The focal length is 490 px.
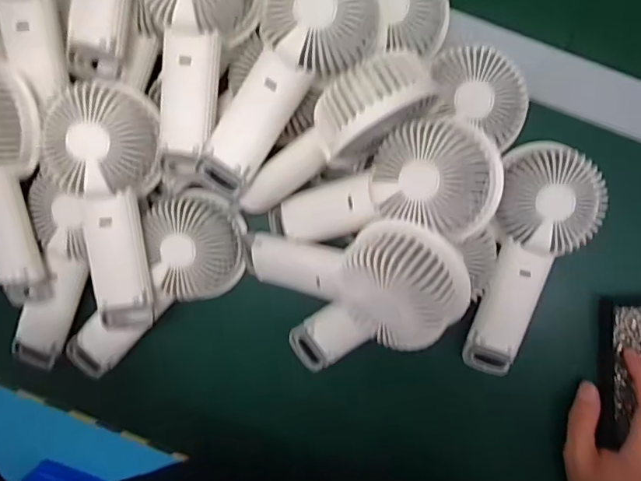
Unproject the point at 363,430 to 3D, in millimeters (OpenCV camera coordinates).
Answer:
(41, 181, 464)

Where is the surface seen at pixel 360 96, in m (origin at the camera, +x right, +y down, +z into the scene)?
(0.027, -0.097, 0.328)

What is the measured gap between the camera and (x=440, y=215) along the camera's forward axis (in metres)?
0.316

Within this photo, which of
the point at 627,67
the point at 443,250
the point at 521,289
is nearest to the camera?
the point at 443,250

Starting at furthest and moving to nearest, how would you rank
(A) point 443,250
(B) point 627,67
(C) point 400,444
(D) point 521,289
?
(B) point 627,67
(C) point 400,444
(D) point 521,289
(A) point 443,250

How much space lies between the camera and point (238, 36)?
36.6 cm

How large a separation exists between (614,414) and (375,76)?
12.63 inches

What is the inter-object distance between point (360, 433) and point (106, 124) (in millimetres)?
342

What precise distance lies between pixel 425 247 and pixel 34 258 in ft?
0.995

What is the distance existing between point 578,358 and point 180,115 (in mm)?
371

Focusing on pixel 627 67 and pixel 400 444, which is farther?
pixel 627 67

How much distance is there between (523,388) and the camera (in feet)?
1.362

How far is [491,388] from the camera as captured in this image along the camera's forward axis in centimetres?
43.2

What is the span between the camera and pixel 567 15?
77.5cm

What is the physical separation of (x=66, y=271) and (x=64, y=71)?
0.156 m

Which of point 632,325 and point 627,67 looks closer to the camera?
point 632,325

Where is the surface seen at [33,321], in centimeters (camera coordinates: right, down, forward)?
(-23.7, 6.7, 41.9)

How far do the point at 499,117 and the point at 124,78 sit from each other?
11.08 inches

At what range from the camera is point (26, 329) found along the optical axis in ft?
1.386

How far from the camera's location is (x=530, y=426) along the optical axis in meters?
0.412

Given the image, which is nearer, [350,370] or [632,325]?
[632,325]

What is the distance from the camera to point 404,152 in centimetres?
32.6

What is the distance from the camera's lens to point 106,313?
1.259 feet
